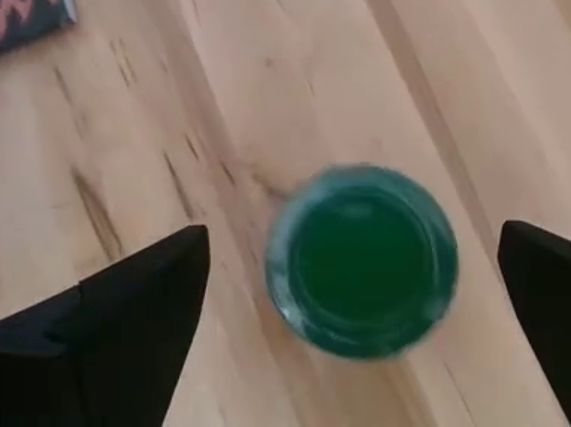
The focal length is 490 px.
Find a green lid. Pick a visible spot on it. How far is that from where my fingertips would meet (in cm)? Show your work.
Where the fingertips would meet: pixel (361, 247), depth ≈ 11.0 cm
Green lid: pixel (360, 254), depth ≈ 11.1 cm
Ahead = object depth - fingertip depth = 11.1 - 11.0 = 0.1 cm
Right of the fingertips ≈ 0.0 cm
Down from the fingertips ≈ 0.2 cm
Straight-line distance = √(ahead² + right² + down²) = √(0.1² + 0.0² + 0.2²) = 0.2 cm
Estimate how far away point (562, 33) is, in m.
0.231
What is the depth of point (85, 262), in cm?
22.2
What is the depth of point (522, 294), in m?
0.098
